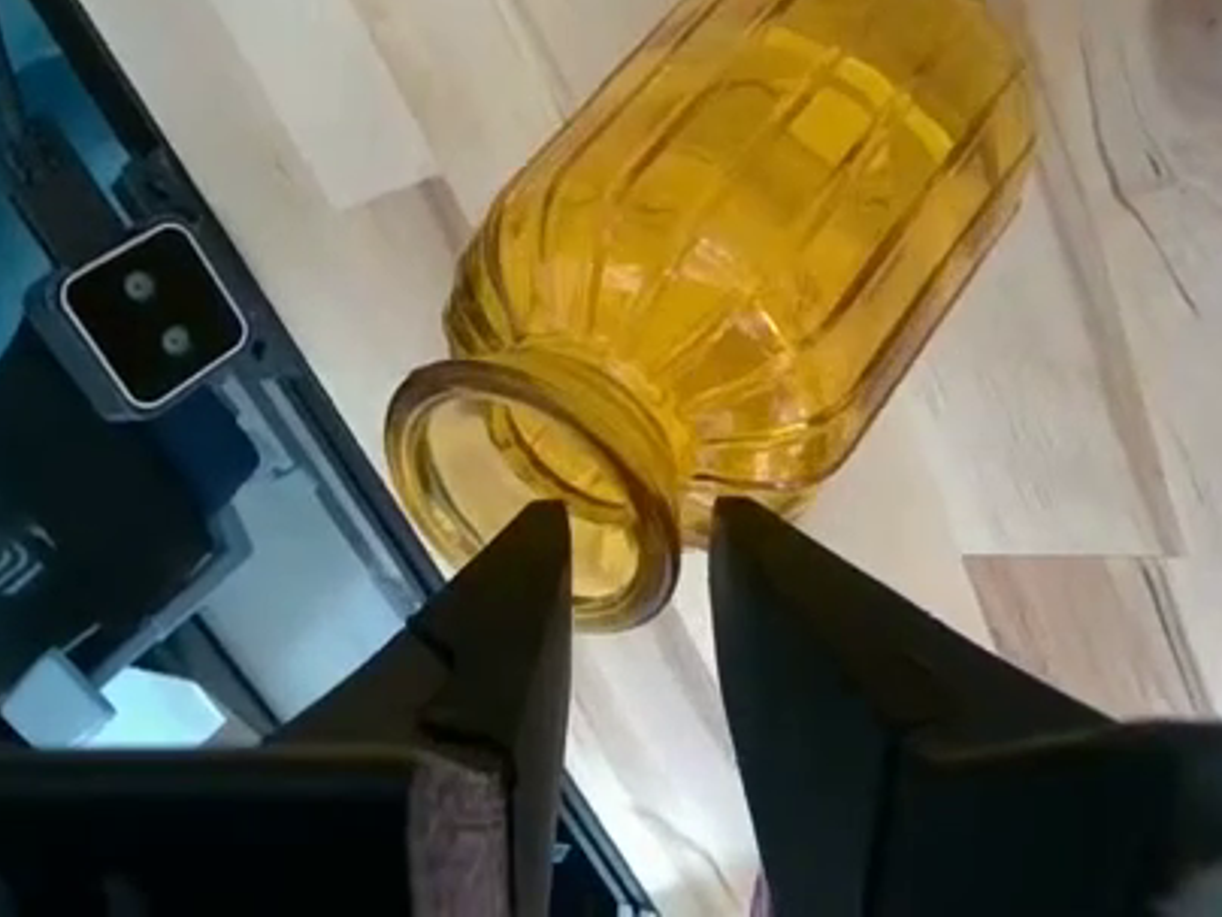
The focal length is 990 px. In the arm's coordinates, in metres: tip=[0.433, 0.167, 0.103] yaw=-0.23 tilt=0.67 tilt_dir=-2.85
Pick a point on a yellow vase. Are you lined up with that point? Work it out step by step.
Yellow vase: pixel (718, 264)
Where the gripper would land if lowered vertically: (933, 181)
Gap right in the image ≈ -0.002 m
Gap up in the image ≈ 0.026 m (measured parallel to the ground, though from here the point appears below the landing spot)
Image right, in the arm's axes = (cos(yaw), sin(yaw)) = (cos(-0.23), sin(-0.23)) = (0.974, -0.228)
Image up, in the arm's axes = (-sin(yaw), cos(yaw)) = (0.228, 0.974)
Move = gap right × image right + gap up × image up = -0.002 × (0.974, -0.228) + 0.026 × (0.228, 0.974) = (0.004, 0.026) m
Goal = tip + move = (0.433, 0.167) + (0.004, 0.026) = (0.437, 0.193) m
Distance to move = √(0.004² + 0.026²) = 0.026 m
Lined up (within 0.02 m)? 0.026 ≥ 0.02, so no
